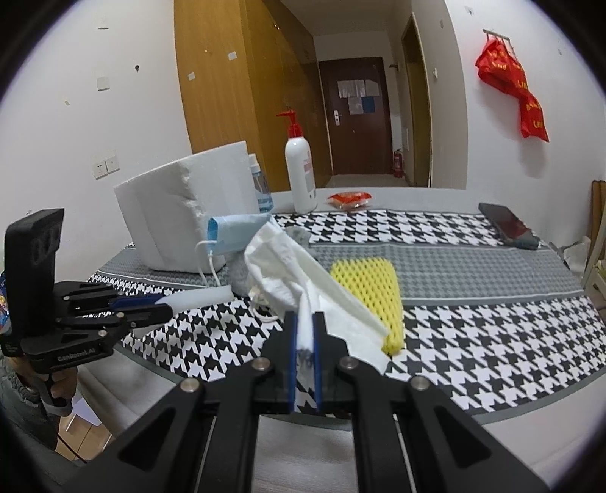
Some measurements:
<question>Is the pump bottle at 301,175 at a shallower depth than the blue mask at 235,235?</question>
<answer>No.</answer>
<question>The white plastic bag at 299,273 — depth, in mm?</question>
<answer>Roughly 127 millimeters.</answer>
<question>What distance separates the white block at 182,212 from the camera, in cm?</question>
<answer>Roughly 26.0 centimeters.</answer>
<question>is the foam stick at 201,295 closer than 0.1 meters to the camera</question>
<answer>No.</answer>
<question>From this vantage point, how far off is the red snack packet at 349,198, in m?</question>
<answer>Roughly 0.423 meters.</answer>
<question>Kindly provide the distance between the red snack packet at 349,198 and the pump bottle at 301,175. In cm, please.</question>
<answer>Roughly 9.9 centimeters.</answer>
